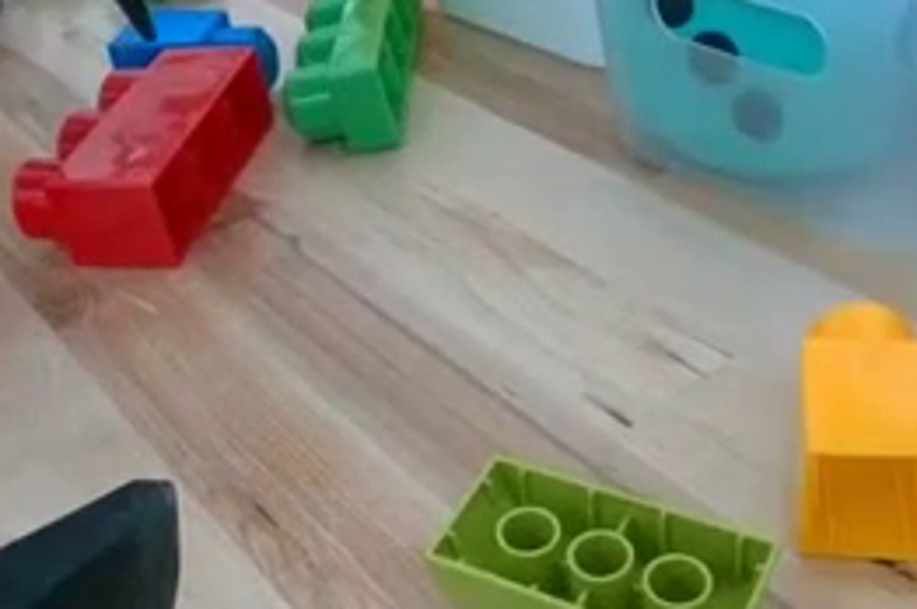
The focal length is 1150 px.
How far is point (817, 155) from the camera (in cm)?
32.7
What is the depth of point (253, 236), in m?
0.38
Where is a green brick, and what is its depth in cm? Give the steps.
Location: (355, 47)
Opposite edges: (304, 35), (418, 51)
Span in the image = √((418 - 304)² + (51 - 35)²) = 115 px
Physical span ≈ 4.5 cm
Distance from the camera = focal length · physical span / span in the image = 1150 · 4.5 / 115 = 45.0 cm
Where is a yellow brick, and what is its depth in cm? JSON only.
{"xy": [880, 435], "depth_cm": 23.2}
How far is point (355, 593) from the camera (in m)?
0.26
